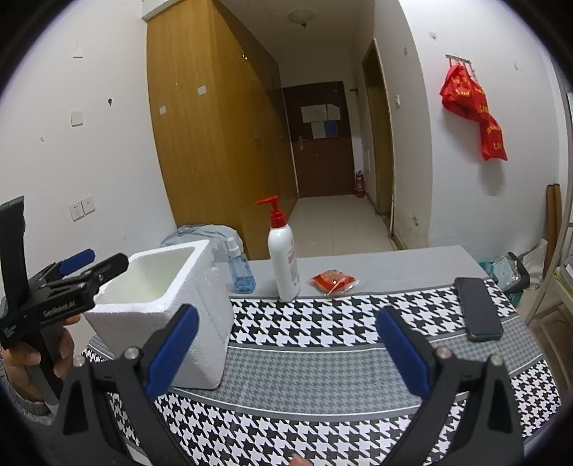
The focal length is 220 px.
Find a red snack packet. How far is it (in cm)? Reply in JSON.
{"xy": [333, 281], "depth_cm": 41.5}
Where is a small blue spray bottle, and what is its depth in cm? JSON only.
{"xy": [241, 267], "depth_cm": 44.3}
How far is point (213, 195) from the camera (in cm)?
145.8
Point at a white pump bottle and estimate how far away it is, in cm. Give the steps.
Location: (284, 258)
Edge pixels: (268, 251), (294, 245)
Size in pixels = sqrt((294 - 268)**2 + (251 - 245)**2) = 27 px
Real size ~ 4.8 cm
Distance = focal length * real size / size in pixels = 220 * 4.8 / 27 = 39.1 cm
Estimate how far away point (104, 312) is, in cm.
18.6
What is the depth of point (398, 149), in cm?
155.5
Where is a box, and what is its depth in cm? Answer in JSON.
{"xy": [201, 298], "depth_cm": 27.0}
